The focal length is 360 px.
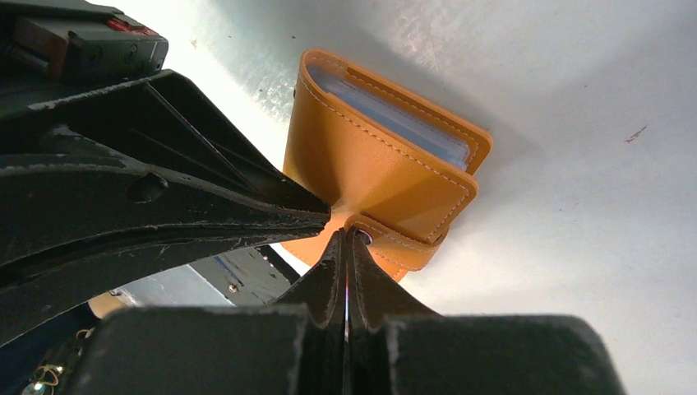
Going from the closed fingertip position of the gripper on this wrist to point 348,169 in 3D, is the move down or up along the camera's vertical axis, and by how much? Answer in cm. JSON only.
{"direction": "up", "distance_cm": 2.7}

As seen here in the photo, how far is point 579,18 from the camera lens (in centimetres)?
9.0

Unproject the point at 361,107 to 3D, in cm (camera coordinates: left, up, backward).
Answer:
(-0.3, 3.1, -12.4)

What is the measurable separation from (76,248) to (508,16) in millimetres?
121

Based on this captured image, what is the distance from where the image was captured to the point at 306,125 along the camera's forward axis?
0.429 feet

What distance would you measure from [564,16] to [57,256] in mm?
132

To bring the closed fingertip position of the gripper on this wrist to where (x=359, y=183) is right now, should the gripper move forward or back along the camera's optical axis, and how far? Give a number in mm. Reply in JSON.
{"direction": "back", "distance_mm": 19}

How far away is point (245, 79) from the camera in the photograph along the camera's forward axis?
6.14 inches

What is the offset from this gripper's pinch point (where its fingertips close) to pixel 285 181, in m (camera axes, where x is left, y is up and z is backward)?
(0.024, 0.023, 0.011)

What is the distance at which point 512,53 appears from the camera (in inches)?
4.02

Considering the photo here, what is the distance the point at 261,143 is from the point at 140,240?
98mm

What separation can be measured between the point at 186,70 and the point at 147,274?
110 millimetres

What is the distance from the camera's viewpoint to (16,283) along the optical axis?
2.62 inches

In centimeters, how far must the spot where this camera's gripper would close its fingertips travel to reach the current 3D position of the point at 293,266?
11.6

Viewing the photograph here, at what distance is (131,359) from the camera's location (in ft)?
0.099

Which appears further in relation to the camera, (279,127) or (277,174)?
(279,127)

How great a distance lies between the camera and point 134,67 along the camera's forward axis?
10.5 centimetres

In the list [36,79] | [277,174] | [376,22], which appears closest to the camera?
[36,79]

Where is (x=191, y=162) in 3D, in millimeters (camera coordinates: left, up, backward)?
(52, 11, -114)

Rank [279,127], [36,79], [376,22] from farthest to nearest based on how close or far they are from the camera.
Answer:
[279,127], [376,22], [36,79]

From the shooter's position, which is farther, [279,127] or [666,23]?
[279,127]

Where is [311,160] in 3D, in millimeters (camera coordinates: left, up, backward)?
(16, 14, -139)

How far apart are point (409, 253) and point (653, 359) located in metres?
0.121

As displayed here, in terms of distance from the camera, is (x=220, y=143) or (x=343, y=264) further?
(x=220, y=143)

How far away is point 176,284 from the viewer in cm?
40.3

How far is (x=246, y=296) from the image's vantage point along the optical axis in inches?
12.52
